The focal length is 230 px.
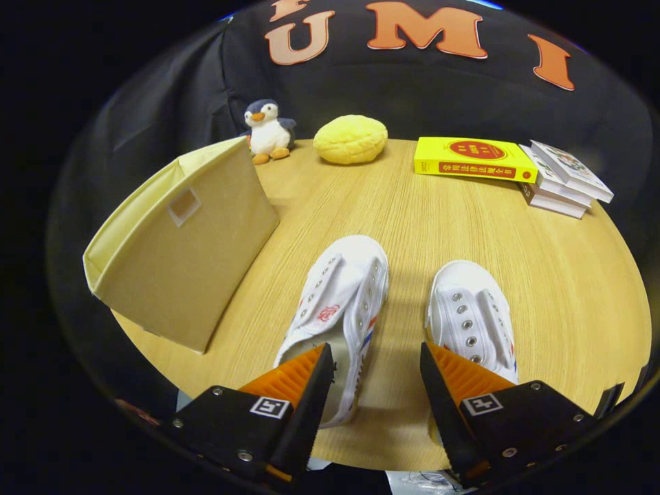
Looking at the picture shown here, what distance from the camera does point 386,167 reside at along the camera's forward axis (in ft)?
1.511

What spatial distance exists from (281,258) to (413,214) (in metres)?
0.217

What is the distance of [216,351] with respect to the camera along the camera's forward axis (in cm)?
23.3

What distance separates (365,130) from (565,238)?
1.525 ft

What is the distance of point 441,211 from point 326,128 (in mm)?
325

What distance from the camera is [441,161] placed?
376 mm

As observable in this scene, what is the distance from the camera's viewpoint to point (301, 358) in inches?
4.90

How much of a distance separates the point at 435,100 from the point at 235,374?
2.685 feet

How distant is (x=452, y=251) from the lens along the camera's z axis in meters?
0.272

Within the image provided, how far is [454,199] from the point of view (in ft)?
1.142

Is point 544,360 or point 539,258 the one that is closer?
point 544,360

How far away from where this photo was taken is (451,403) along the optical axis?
6.3cm

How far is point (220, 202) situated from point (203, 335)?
0.604 ft

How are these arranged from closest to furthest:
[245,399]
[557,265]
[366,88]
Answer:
[245,399] → [557,265] → [366,88]

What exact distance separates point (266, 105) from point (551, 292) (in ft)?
2.487

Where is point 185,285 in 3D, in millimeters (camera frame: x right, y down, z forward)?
(-163, 44, 210)

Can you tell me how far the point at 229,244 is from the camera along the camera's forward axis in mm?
274

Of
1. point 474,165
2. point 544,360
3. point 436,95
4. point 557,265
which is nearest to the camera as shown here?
point 544,360

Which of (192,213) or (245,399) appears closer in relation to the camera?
(245,399)

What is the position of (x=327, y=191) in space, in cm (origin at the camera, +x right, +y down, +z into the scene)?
(-0.8, -12.4, 42.7)

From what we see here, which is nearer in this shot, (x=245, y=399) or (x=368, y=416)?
(x=245, y=399)

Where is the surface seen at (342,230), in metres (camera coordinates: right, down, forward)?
(0.019, -0.029, 0.341)

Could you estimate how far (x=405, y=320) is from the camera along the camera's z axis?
22.0 centimetres
